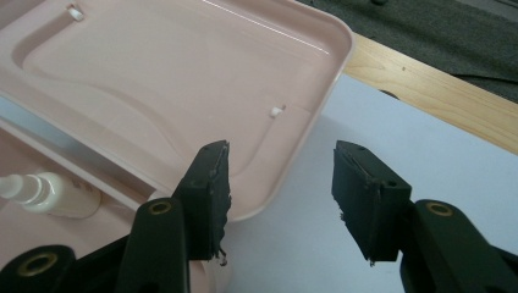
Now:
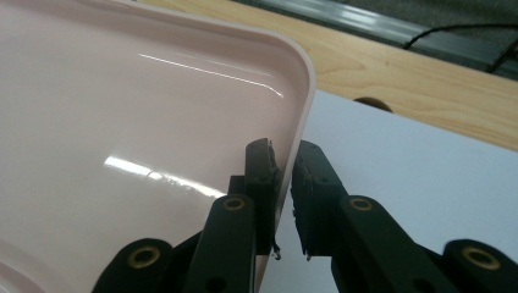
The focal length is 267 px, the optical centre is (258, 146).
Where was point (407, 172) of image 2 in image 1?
[407, 146]
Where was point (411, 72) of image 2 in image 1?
[421, 78]
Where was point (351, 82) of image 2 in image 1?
[372, 77]
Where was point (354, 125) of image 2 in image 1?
[371, 104]
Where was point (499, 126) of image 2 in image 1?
[487, 130]
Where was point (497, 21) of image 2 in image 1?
[511, 78]
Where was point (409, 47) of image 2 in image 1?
hidden
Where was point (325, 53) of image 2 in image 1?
[355, 52]
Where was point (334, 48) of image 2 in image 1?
[362, 50]
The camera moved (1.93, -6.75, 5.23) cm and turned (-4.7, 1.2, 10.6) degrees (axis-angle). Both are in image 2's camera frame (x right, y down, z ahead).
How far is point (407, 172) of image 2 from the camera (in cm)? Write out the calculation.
Match in image 1: (407, 146)
Lens distortion: small
With the camera's turn undone = (407, 146) rotated by (4.7, -1.2, -10.6) degrees = (396, 97)
Disparity in y = 97 - 172 = -75 px
Pixels from centre = 97 - 146 = -49 px
Depth = (focal length · move down - pixels from centre · move ahead) / disparity = (267 · (-6.75) - (-49) · 5.23) / (-75) = (-1802.25 - (-256.27)) / (-75) = -1545.98 / (-75) = 20.6 cm
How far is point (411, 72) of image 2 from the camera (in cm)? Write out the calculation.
Match in image 1: (421, 78)
Lens distortion: small
With the camera's turn undone = (421, 78) rotated by (4.7, -1.2, -10.6) degrees = (401, 26)
Disparity in y = 26 - 72 = -46 px
Pixels from centre = 26 - 146 = -120 px
Depth = (focal length · move down - pixels from centre · move ahead) / disparity = (267 · (-6.75) - (-120) · 5.23) / (-46) = (-1802.25 - (-627.6)) / (-46) = -1174.65 / (-46) = 25.5 cm
